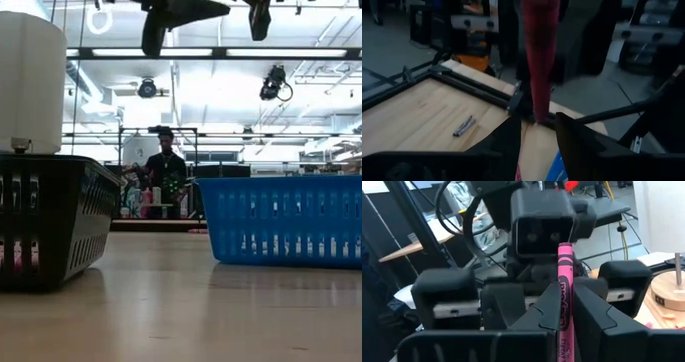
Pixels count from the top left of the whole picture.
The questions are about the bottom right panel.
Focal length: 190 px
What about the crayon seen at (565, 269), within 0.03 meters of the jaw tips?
yes

